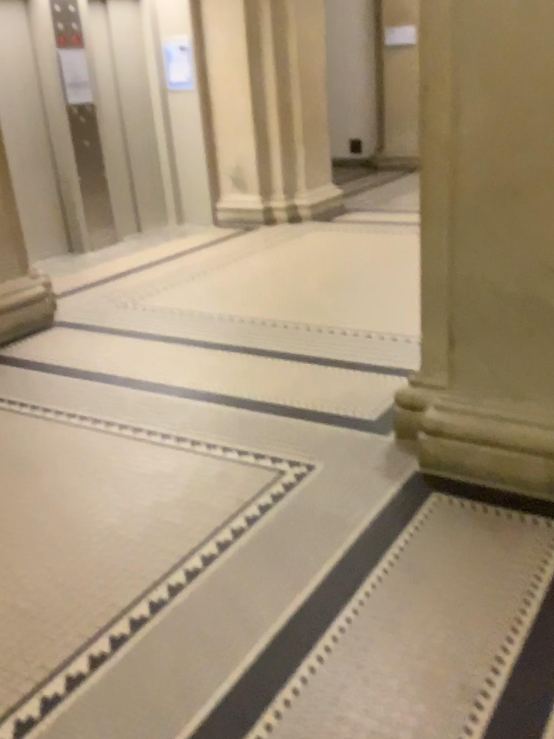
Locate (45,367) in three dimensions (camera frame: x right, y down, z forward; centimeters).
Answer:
(-124, -1, 411)

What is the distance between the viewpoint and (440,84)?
247 cm

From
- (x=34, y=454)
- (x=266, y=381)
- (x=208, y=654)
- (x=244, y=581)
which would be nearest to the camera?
(x=208, y=654)

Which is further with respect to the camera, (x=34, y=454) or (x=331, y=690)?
(x=34, y=454)

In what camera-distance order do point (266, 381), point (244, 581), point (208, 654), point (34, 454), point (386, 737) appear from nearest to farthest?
point (386, 737), point (208, 654), point (244, 581), point (34, 454), point (266, 381)

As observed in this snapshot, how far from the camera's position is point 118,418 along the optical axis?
11.2 ft

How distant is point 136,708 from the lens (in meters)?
1.81

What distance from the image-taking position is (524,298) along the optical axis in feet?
7.93

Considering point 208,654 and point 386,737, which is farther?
point 208,654

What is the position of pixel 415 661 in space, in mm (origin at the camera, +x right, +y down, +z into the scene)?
(344, 727, 1869)

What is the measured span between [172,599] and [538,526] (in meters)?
1.16

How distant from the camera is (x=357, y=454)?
9.58 ft

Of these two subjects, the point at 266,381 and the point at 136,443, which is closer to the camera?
the point at 136,443

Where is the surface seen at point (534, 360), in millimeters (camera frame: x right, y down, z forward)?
(848, -30, 2464)

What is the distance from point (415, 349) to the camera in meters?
3.87

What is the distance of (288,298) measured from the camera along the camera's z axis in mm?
4926

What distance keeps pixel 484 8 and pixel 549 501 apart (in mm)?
1555

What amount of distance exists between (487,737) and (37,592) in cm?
133

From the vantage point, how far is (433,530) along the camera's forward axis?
240 centimetres

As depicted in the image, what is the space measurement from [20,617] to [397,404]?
60.1 inches

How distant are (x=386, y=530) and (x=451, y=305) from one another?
81cm

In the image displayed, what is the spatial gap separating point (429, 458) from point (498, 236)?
32.4 inches

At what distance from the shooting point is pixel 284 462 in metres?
2.91
